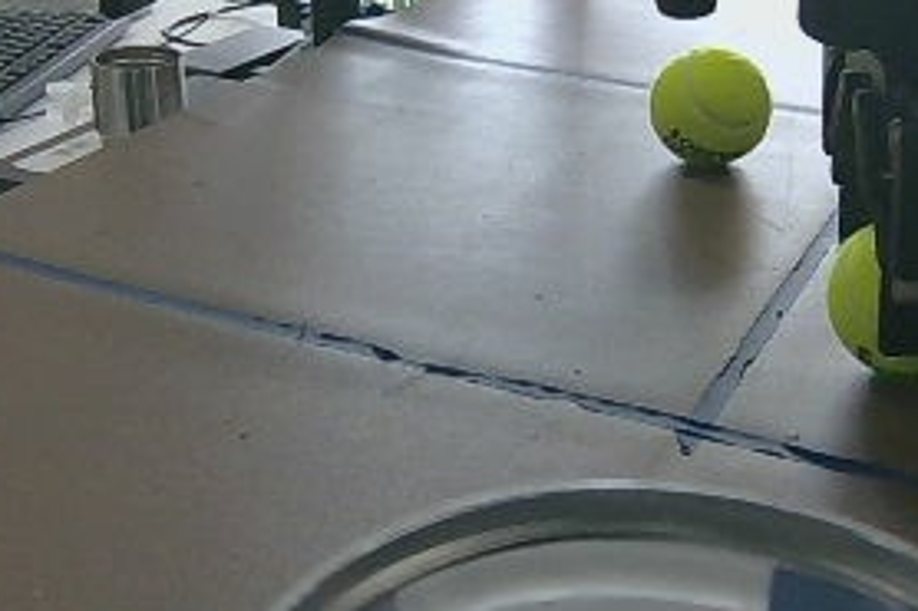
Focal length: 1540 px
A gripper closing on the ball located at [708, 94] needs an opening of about 6 cm.
